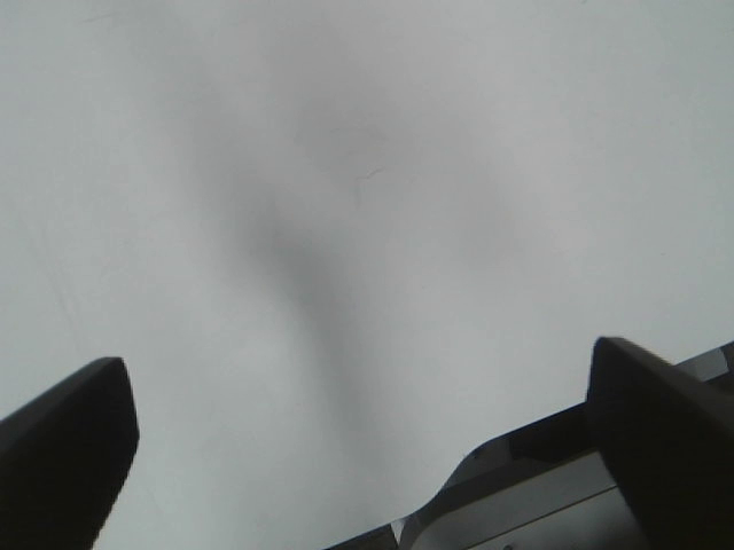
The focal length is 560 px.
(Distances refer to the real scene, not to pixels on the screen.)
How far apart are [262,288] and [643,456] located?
9.14 inches

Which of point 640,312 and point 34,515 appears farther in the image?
point 640,312

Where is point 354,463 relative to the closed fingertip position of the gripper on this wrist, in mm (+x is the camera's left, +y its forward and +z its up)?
(6, 201, -89)

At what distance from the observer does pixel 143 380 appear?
1.005ft

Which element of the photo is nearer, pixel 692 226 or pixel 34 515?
pixel 34 515

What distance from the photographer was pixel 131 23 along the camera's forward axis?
290mm

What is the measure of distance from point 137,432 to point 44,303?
8.34 inches

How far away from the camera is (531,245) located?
0.32 meters

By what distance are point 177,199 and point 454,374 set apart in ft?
0.59

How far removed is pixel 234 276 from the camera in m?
0.31

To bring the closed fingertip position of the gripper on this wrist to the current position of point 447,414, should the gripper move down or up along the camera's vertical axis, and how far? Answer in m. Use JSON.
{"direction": "down", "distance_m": 0.062}

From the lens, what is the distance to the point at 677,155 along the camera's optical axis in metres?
0.33

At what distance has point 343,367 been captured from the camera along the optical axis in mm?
317

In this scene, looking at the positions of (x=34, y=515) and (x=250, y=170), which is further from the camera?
(x=250, y=170)

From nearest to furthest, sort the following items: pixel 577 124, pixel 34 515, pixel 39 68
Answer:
pixel 34 515 < pixel 39 68 < pixel 577 124

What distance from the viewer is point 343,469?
12.63 inches

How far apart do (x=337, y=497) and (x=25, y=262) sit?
0.21 metres

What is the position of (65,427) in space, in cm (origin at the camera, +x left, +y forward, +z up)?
(5.0, 9.5, -3.0)

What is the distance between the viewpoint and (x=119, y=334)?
30.3 cm

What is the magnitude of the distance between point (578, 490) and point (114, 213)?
295mm

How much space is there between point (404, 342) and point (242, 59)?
176 millimetres

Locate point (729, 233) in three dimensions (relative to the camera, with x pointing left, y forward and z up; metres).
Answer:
(-0.213, 0.334, 0.010)

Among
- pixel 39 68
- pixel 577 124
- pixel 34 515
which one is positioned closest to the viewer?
pixel 34 515

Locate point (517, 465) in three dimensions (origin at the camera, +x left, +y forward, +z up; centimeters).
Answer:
(-8.8, 32.8, -12.4)

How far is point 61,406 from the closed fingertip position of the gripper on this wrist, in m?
0.06

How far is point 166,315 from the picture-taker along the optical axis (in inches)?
12.00

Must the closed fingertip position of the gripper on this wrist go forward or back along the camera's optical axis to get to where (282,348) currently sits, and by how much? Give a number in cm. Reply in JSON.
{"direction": "forward", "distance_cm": 19.2}
